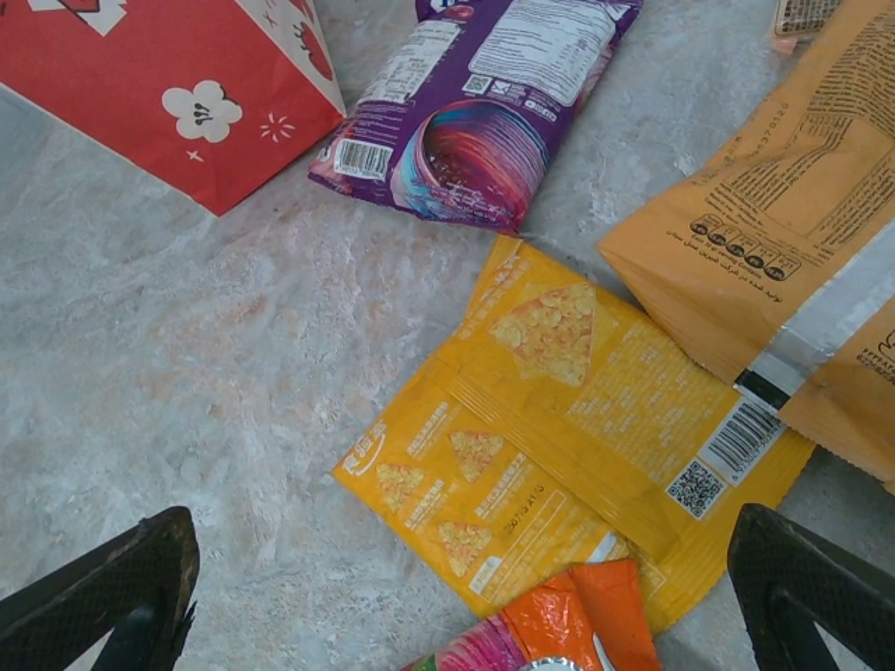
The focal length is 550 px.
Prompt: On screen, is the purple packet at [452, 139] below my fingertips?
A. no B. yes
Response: A

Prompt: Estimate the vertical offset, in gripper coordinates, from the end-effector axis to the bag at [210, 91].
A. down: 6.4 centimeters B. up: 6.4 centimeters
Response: B

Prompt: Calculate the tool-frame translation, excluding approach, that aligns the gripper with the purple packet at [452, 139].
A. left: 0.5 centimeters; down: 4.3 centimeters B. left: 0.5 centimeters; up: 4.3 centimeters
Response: B

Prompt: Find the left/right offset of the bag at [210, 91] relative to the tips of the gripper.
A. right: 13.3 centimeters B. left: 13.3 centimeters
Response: B

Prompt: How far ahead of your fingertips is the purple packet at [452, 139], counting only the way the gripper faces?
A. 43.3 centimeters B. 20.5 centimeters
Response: B

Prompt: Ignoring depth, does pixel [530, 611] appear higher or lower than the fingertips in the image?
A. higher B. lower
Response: B

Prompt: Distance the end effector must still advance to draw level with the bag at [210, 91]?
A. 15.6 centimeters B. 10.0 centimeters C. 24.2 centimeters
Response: C

